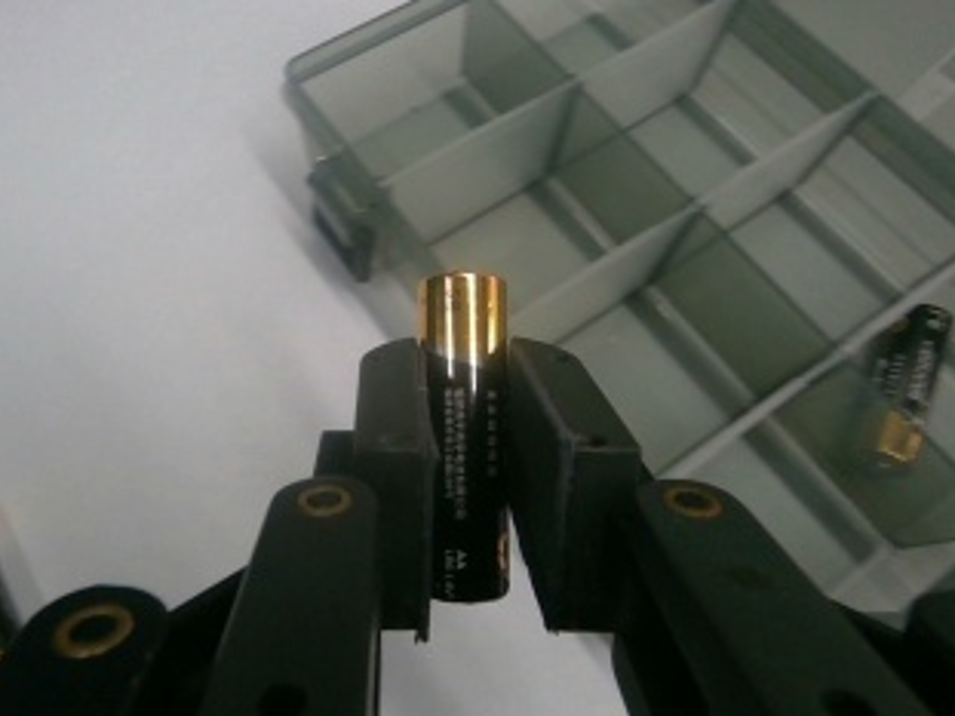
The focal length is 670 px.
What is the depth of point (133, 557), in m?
0.176
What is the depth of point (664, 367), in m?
0.193
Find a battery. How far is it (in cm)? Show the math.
Location: (462, 447)
Opposite edges: (465, 275), (465, 600)
Apparent span = 600 - 275 = 325 px
True span ≈ 4.4 cm
Distance = focal length * true span / apparent span = 670 * 4.4 / 325 = 9.1 cm
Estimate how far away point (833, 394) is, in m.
0.159
